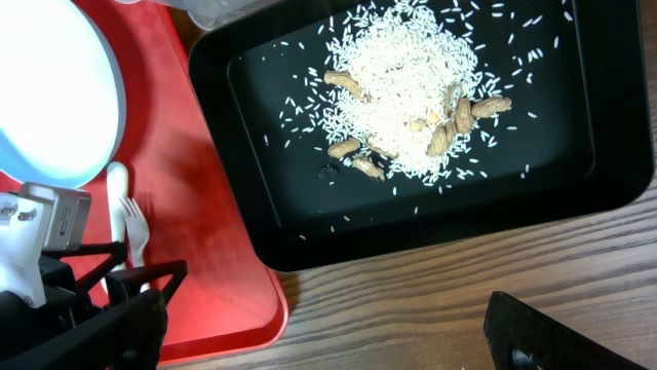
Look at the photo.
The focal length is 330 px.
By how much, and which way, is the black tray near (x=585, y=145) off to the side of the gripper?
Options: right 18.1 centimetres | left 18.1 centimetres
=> right 18.1 centimetres
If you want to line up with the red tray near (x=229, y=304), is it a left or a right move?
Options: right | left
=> left
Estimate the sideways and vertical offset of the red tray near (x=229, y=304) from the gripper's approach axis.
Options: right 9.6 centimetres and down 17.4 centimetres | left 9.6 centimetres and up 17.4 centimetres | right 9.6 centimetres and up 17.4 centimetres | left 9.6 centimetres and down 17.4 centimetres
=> left 9.6 centimetres and down 17.4 centimetres
